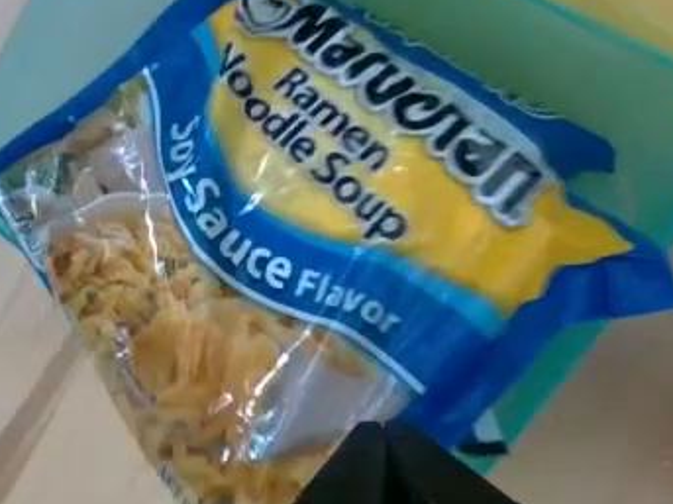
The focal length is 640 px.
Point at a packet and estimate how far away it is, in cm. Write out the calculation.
Pixel: (316, 250)
Edge pixels: (97, 356), (507, 97)
Size in the image = sqrt((507 - 97)^2 + (356 - 97)^2) = 485 px
Real size ≈ 11.9 cm
Depth = focal length * real size / size in the image = 640 * 11.9 / 485 = 15.7 cm
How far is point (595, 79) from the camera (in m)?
0.202
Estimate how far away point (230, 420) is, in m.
0.148
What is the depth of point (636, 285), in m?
0.137
